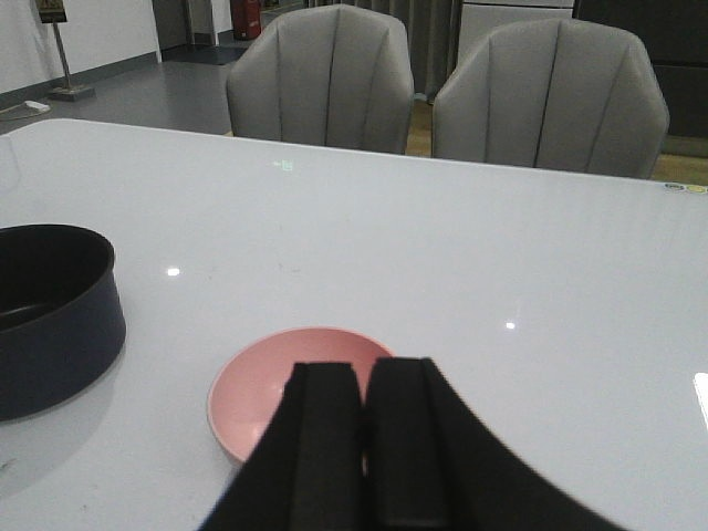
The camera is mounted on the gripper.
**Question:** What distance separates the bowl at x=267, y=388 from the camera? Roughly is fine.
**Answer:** That's 0.41 m.

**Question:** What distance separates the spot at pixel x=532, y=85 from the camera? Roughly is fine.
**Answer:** That's 1.23 m.

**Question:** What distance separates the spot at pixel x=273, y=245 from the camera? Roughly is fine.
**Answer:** That's 0.65 m.

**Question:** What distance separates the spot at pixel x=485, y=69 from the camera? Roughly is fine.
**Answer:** That's 1.22 m.

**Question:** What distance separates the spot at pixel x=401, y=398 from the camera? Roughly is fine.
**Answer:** That's 0.10 m.

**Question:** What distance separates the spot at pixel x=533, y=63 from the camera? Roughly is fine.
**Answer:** That's 1.22 m.

